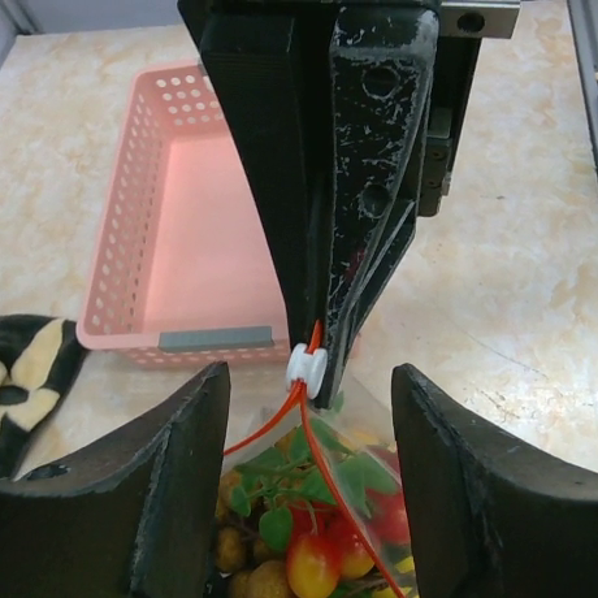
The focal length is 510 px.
Sharing only one half of the picture, right or left, which half would mostly leave out the pink basket near (185, 293)?
A: left
B: right
B

Which way does the pink basket near (185, 293) travel if it's shoved outward, away from the photo's middle, right or left?
A: left
B: right
A

